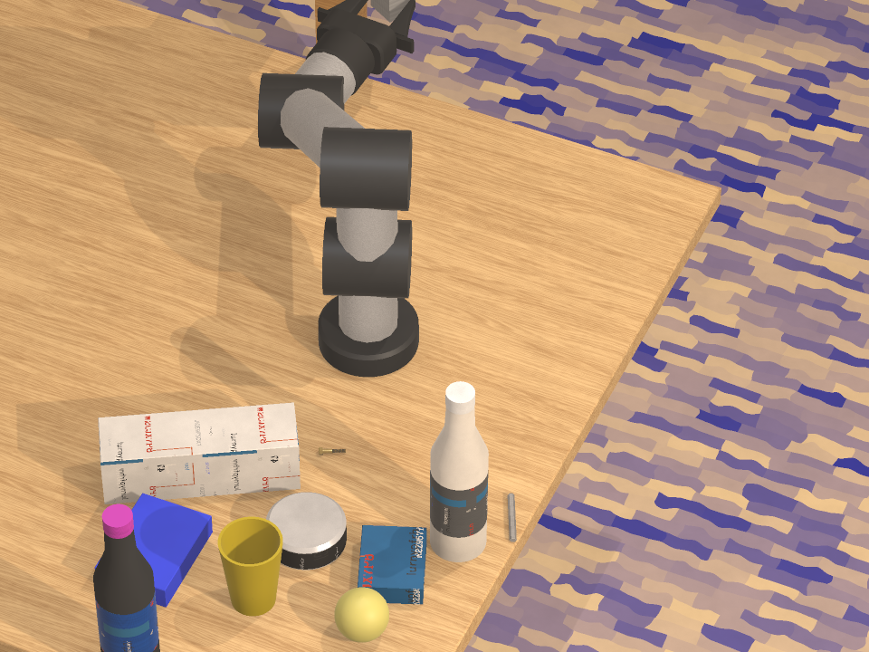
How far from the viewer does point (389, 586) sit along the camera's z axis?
136.36 inches

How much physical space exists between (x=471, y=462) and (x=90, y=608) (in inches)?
16.87

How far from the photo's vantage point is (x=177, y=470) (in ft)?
11.64

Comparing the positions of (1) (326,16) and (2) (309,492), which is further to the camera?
(1) (326,16)

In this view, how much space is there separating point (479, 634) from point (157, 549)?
99.8 cm

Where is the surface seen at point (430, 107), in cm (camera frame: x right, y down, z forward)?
(-0.5, -26.3, 401.4)

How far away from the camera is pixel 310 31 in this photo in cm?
525.1

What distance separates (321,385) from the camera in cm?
369.7

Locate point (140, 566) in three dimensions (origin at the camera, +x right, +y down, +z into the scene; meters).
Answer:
(-0.290, 0.237, 3.303)

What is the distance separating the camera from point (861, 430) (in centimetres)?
466.9

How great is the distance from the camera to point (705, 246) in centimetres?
492.1

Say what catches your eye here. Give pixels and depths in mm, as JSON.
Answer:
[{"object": "bottle", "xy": [124, 589], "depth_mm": 3300}]

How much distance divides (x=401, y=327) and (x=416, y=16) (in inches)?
64.58

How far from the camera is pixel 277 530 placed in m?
3.43

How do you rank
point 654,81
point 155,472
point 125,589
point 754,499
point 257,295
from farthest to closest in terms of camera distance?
point 654,81, point 754,499, point 257,295, point 155,472, point 125,589

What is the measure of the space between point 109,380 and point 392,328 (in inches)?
12.52

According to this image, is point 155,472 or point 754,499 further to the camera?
point 754,499

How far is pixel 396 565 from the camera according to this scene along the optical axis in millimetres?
3483
